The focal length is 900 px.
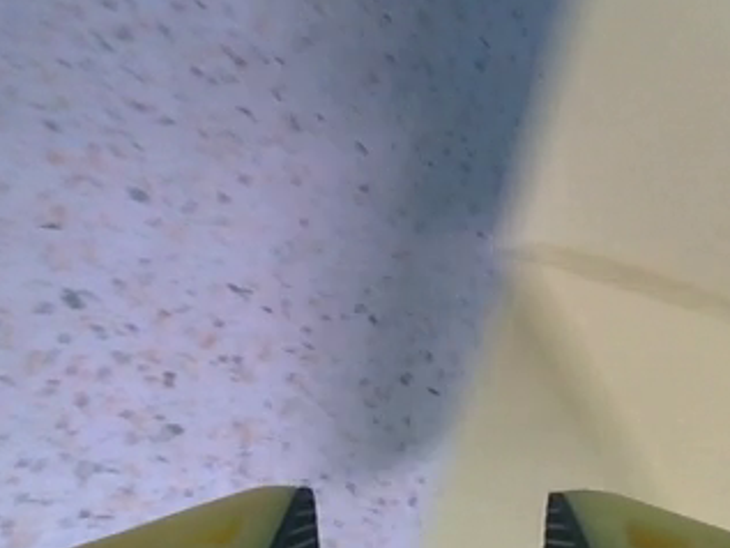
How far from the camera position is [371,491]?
0.816 feet

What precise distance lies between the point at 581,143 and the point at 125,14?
10.2 centimetres

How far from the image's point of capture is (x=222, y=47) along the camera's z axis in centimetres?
21.1

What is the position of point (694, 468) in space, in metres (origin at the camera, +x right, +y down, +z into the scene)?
(0.068, 0.040, 0.184)

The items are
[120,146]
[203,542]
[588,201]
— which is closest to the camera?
[203,542]

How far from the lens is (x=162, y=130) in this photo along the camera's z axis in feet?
0.67

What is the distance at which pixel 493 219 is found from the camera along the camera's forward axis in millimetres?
273

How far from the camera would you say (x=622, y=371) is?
184mm

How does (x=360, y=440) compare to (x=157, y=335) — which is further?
(x=360, y=440)

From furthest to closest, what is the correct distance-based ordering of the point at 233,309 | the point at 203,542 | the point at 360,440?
the point at 360,440, the point at 233,309, the point at 203,542

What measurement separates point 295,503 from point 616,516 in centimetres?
2.9

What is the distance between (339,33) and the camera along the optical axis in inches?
9.11

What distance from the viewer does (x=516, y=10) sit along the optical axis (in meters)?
0.27

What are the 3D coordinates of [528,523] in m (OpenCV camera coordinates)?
(0.036, 0.054, 0.198)

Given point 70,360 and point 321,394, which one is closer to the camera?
point 70,360

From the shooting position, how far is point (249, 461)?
0.733 ft

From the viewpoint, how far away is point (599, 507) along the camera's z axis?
83 mm

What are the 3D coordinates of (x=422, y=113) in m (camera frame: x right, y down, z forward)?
(0.016, -0.045, 0.251)

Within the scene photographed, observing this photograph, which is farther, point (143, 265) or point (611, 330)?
point (143, 265)

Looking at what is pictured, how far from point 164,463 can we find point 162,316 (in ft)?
0.11

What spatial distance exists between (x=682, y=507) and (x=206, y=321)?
113mm

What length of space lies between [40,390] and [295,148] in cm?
8.2

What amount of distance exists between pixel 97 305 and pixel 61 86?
4.7cm
